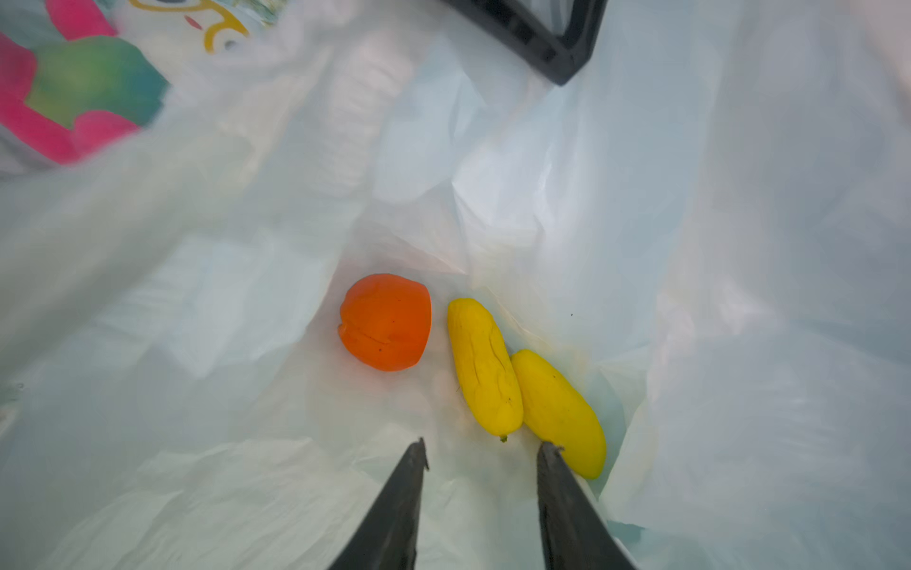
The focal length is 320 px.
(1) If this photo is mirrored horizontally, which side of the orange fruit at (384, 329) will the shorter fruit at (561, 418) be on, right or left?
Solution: left
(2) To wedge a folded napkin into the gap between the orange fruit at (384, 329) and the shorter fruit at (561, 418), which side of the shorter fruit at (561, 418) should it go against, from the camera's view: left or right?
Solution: left
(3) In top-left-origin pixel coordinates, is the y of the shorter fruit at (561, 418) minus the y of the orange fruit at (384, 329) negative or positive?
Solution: positive
